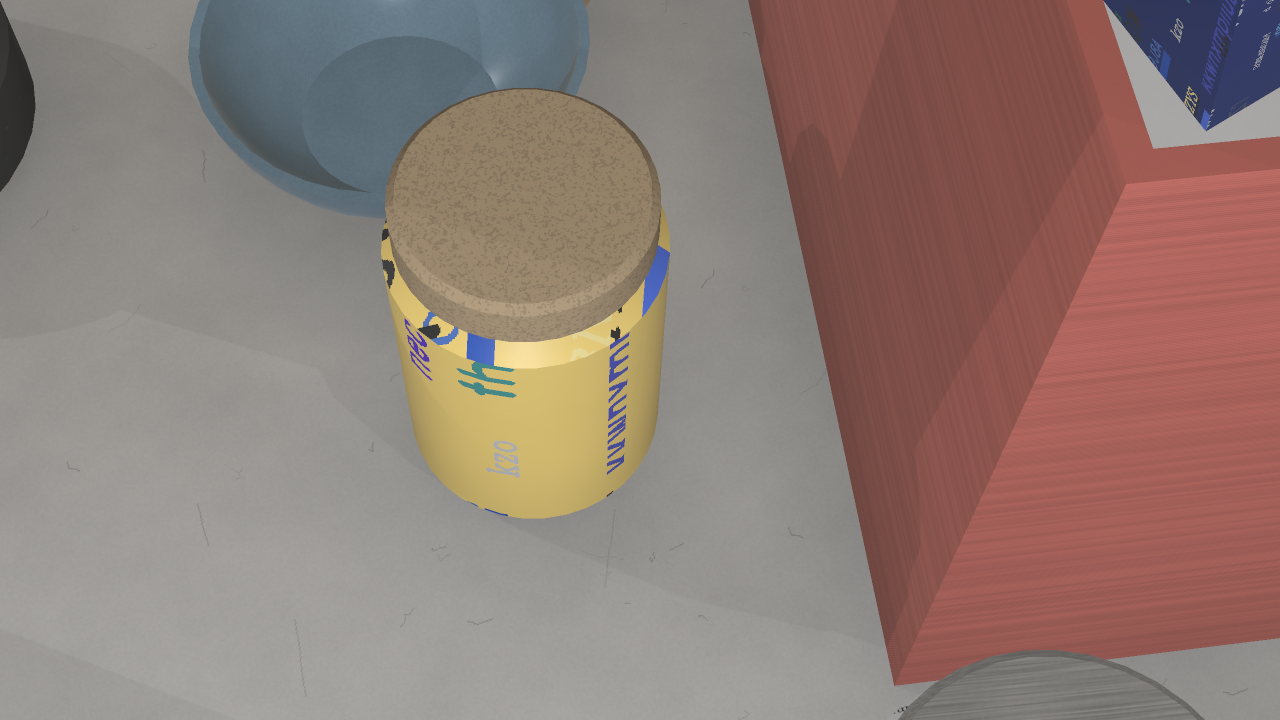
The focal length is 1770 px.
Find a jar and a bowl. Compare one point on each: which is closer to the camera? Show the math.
Jar: at (528, 298), depth: about 37.4 cm
Bowl: at (365, 79), depth: about 53.0 cm
Depths: 37.4 < 53.0
Closer to the camera: jar
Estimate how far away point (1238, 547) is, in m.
0.392
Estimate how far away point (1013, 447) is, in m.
0.329
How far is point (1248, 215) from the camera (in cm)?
26.6
